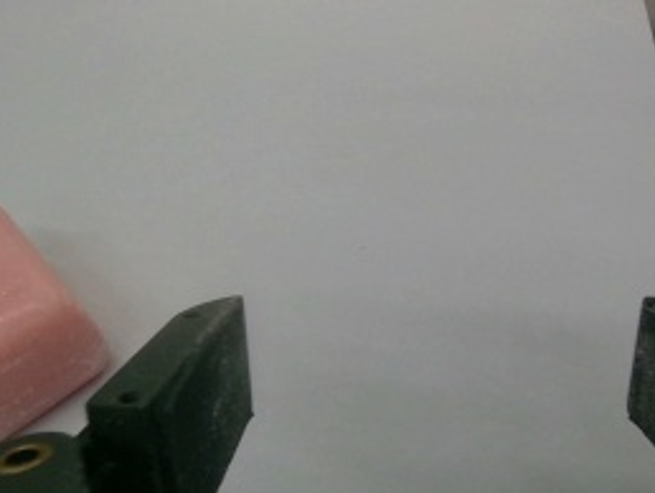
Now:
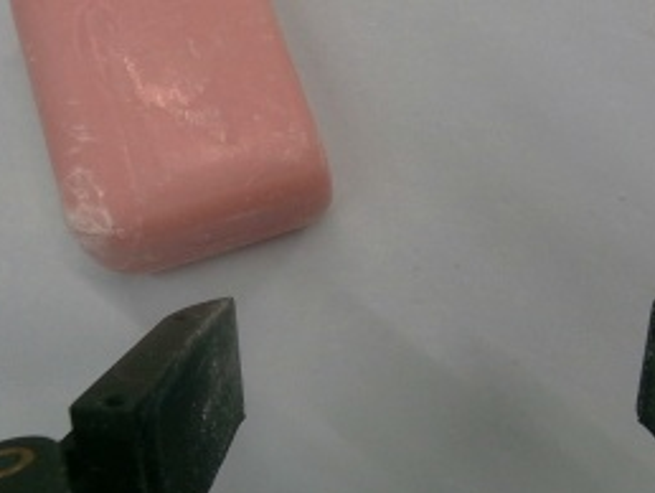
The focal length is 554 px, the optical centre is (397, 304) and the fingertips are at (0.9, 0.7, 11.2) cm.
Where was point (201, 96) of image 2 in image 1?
out of view
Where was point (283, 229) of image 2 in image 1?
[67, 377]
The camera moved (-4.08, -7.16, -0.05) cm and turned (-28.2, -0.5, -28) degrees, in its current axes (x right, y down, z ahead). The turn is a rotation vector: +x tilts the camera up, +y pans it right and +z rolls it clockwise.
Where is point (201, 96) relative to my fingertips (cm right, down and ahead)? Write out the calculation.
Match in image 1: out of view, so can't triangulate
Estimated depth ≈ 10.9 cm
Right of the camera = (x - centre x) * depth / focal length = (201 - 397) * 10.9 / 554 = -3.9 cm
Down from the camera = (y - centre y) * depth / focal length = (96 - 304) * 10.9 / 554 = -4.1 cm
Offset = (right, down, depth) - fingertips = (-3.9, -4.1, 10.9) - (0.9, 0.7, 11.2) = (-4.8, -4.8, -0.3) cm
Between the fingers? no
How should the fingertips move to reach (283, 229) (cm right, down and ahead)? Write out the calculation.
Match in image 1: (67, 377)
Lens distortion: small
Without the rotation = (67, 377) rotated by (28.2, 0.5, 28) degrees = (106, -86)
Shift in y = -86 - 229 = -315 px
Pixels from centre = -86 - 304 = -390 px
Depth = (focal length * move down - pixels from centre * move ahead) / shift = (554 * (-7.16) - (-390) * (-0.05)) / (-315) = (-3966.64 - 19.5) / (-315) = -3986.14 / (-315) = 12.7 cm
Right of the camera = (x - centre x) * depth / focal length = (283 - 397) * 12.7 / 554 = -2.6 cm
Down from the camera = (y - centre y) * depth / focal length = (229 - 304) * 12.7 / 554 = -1.7 cm
Offset = (right, down, depth) - fingertips = (-2.6, -1.7, 12.7) - (0.9, 0.7, 11.2) = (-3.5, -2.4, 1.5) cm
Between the fingers? no
